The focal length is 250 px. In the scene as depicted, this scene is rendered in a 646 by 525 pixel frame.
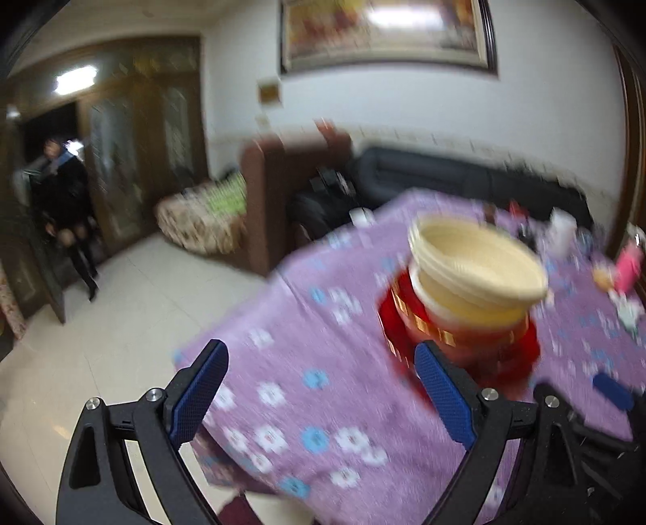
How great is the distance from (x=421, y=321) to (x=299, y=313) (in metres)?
0.153

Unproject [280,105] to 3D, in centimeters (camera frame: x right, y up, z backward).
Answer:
(-41.9, 165.5, -204.3)

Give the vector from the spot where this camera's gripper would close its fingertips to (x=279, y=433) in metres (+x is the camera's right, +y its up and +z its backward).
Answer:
(-0.036, -0.102, -0.045)

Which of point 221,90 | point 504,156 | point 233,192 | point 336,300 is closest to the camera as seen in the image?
point 336,300

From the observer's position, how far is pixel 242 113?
7.581 ft

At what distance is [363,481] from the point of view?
0.453 feet

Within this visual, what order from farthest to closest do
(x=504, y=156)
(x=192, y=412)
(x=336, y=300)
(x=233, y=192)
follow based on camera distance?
(x=233, y=192)
(x=504, y=156)
(x=336, y=300)
(x=192, y=412)

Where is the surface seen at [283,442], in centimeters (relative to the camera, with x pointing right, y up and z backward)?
(-3.2, -14.2, -16.9)

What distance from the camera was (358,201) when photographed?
1.591 metres

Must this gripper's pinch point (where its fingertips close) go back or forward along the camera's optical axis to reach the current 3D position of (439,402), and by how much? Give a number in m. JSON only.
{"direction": "back", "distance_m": 0.050}

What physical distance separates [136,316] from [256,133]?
2.165 m

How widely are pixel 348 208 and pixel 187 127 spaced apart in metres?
2.545

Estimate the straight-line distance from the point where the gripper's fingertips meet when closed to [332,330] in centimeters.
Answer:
15.9

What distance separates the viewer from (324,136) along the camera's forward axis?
155.9 centimetres

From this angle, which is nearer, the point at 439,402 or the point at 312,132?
the point at 439,402

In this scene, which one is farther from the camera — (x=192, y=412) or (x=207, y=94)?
(x=207, y=94)

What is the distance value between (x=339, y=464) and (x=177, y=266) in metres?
2.142

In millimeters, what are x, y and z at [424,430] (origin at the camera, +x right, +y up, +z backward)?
(91, -141, -174)

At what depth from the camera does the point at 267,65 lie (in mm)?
1845

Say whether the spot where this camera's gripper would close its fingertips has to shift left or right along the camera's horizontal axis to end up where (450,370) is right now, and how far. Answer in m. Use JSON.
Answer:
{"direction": "right", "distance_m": 0.050}

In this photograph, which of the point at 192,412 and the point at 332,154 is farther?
the point at 332,154

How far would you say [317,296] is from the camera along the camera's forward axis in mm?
335

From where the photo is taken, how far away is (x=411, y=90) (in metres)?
1.406

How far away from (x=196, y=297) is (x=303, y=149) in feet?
3.940

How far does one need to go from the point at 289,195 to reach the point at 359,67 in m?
1.294

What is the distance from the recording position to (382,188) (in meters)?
1.605

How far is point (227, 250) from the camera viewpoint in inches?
65.61
